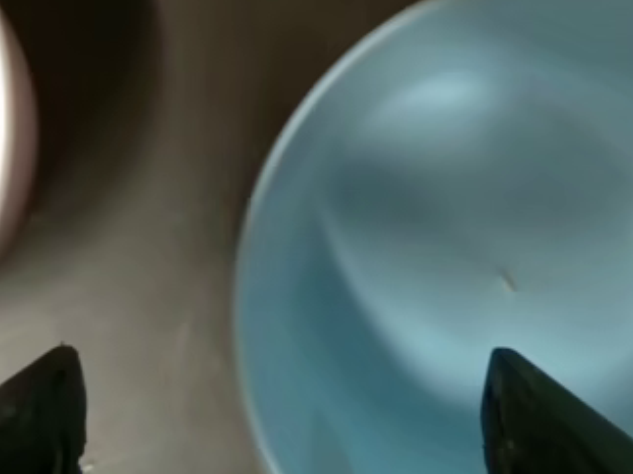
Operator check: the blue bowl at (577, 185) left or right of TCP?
Right
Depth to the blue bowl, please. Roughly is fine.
Roughly 15 cm
